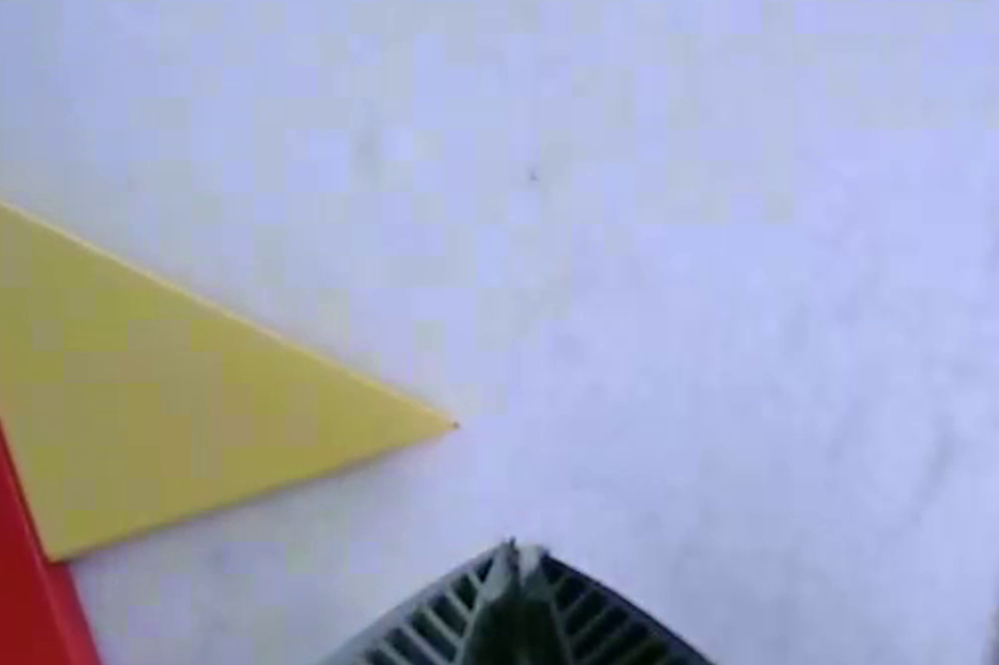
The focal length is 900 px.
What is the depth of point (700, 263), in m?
0.150
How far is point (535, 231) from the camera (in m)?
0.148
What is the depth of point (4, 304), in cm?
13.5
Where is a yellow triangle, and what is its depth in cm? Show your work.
Pixel: (149, 409)
Edges: (73, 554), (195, 298)
Size in the image = √((195 − 73)² + (554 − 298)²) = 284 px
Real size ≈ 4.3 cm
Depth = focal length × real size ÷ size in the image = 900 × 4.3 ÷ 284 = 13.6 cm
